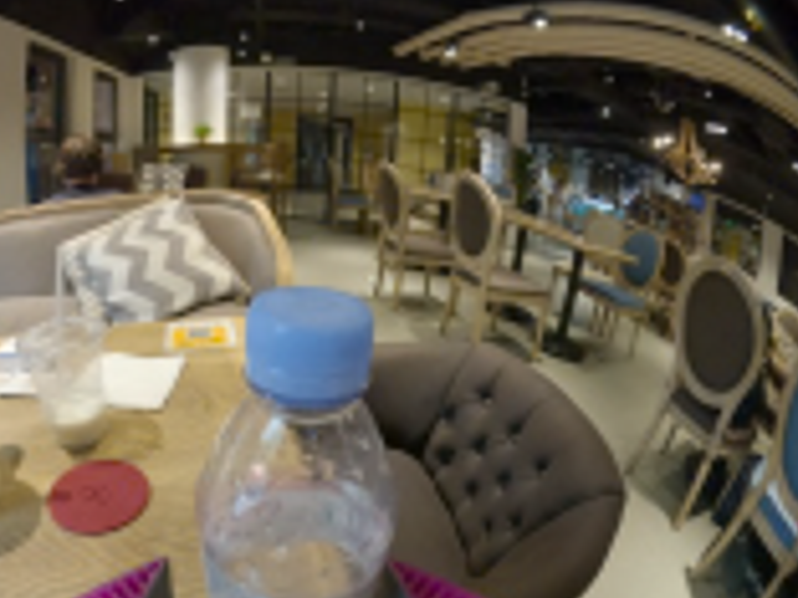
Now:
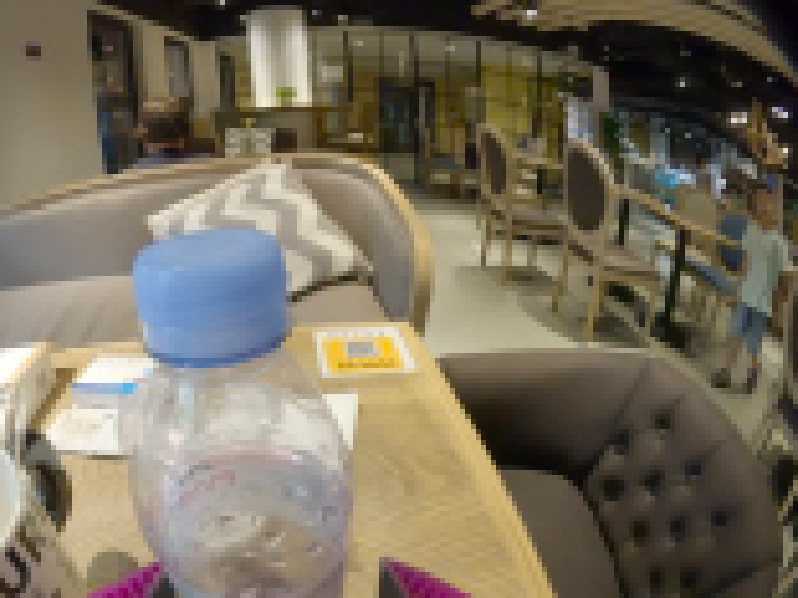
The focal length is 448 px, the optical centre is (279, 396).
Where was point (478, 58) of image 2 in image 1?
[396, 97]
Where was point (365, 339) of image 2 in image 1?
[204, 326]
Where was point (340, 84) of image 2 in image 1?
[257, 123]
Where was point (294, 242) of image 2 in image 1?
[181, 268]
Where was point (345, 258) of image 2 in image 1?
[224, 281]
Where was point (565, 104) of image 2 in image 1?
[482, 140]
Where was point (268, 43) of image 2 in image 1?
[191, 80]
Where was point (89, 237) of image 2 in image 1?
[9, 261]
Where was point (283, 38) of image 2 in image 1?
[206, 76]
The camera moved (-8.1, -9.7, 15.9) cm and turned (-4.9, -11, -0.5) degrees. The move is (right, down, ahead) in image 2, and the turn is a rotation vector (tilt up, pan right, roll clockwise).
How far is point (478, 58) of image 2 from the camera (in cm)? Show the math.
Same point in image 1: (396, 97)
Lens distortion: too large to triangulate
Depth ≈ 432.8 cm
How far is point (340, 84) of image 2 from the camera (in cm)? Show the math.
Same point in image 1: (257, 123)
Lens distortion: too large to triangulate
Depth ≈ 494.2 cm
